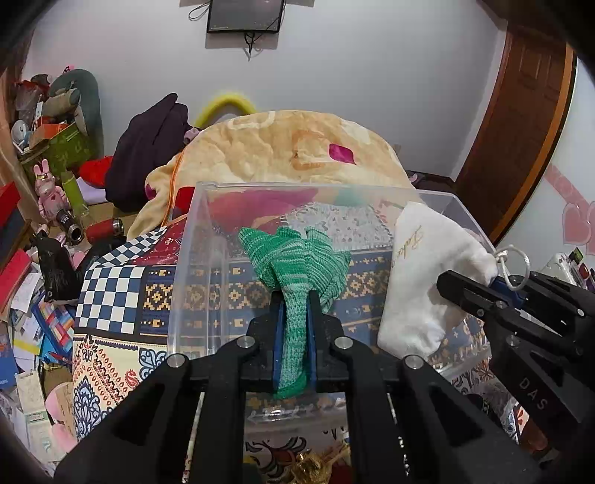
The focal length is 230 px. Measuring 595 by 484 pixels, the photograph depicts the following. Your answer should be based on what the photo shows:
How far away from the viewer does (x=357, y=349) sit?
0.239 ft

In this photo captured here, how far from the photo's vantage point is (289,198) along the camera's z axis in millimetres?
179

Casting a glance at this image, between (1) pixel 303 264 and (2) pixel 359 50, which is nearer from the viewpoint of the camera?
(1) pixel 303 264

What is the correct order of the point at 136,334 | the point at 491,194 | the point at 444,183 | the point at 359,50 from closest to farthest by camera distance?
the point at 136,334 → the point at 359,50 → the point at 491,194 → the point at 444,183

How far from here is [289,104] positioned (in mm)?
1260

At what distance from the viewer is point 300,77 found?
113.6 centimetres

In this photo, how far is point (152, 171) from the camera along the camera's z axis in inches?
20.67

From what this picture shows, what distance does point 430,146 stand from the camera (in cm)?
166.5

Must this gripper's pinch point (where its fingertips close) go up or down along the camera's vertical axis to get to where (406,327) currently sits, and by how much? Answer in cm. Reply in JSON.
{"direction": "down", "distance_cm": 2.4}

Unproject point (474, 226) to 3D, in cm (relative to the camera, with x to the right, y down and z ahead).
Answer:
(17.7, -1.4, 17.8)

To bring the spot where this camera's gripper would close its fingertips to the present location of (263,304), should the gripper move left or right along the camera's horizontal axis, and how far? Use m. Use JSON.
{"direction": "left", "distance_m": 0.028}

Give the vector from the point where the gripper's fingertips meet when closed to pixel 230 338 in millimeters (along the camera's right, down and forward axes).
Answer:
(-50, 39, 26)

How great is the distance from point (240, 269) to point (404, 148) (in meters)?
1.902

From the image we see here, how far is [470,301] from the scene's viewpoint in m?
0.096

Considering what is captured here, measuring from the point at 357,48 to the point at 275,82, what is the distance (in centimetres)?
57.5

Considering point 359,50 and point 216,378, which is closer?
point 216,378

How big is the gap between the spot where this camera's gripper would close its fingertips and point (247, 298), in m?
0.068

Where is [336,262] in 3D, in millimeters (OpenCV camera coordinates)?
(26, 14, 150)

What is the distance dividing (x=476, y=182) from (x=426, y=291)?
2275 mm

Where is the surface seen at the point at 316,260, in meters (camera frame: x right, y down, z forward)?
(0.011, 0.011, 0.135)

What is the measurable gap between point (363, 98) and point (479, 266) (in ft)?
5.159

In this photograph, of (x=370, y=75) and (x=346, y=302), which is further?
(x=370, y=75)

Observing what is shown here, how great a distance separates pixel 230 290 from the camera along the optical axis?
18.5 cm

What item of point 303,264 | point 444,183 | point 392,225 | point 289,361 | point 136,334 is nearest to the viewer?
point 289,361

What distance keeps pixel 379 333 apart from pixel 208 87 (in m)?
1.458

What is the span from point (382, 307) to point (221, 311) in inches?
5.46

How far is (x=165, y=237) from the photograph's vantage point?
0.974 feet
